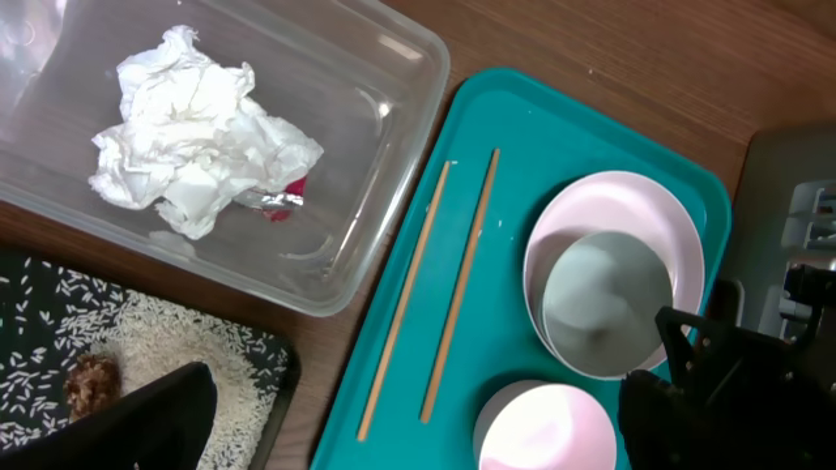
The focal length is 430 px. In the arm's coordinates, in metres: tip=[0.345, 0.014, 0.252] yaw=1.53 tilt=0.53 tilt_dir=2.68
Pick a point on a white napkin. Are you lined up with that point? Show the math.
White napkin: at (199, 148)
Where the gripper would land: (346, 287)
Offset right in the picture ≈ -0.097 m
Offset up in the picture ≈ 0.092 m
Picture right, in the arm's axes = (cos(yaw), sin(yaw)) = (cos(1.53), sin(1.53)) = (0.041, 0.999)
Picture up, in the arm's axes = (-sin(yaw), cos(yaw)) = (-0.999, 0.041)
Move = offset right * picture right + offset up * picture up = -0.097 * (0.041, 0.999) + 0.092 * (-0.999, 0.041) = (-0.096, -0.093) m
New position = tip + move = (0.345, 0.014) + (-0.096, -0.093) = (0.249, -0.079) m
Length of the move = sqrt((-0.096)^2 + (-0.093)^2) = 0.134 m
Lined up (within 0.02 m)? 0.134 >= 0.02, so no
